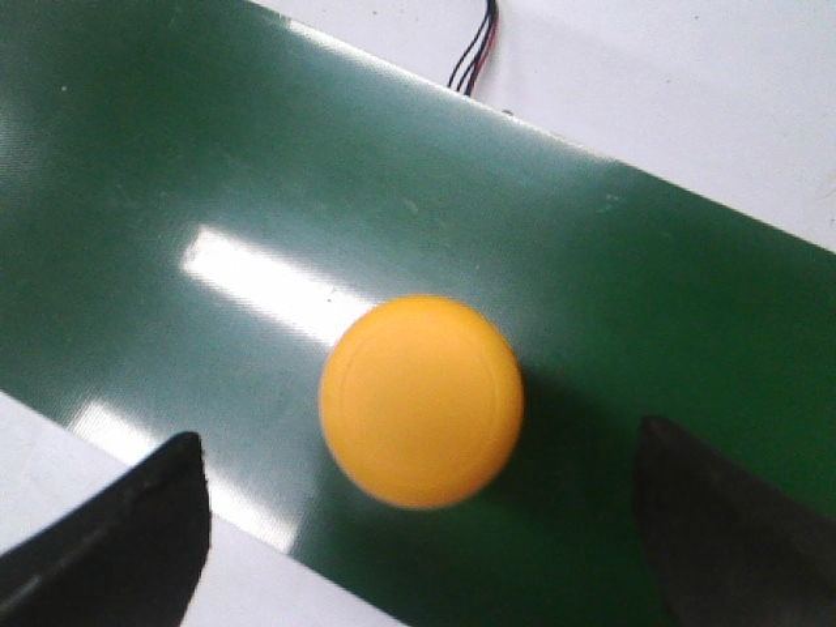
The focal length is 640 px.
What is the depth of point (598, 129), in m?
0.274
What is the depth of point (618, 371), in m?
0.191
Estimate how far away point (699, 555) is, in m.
0.093
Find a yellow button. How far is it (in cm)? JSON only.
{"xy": [422, 384], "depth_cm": 12.5}
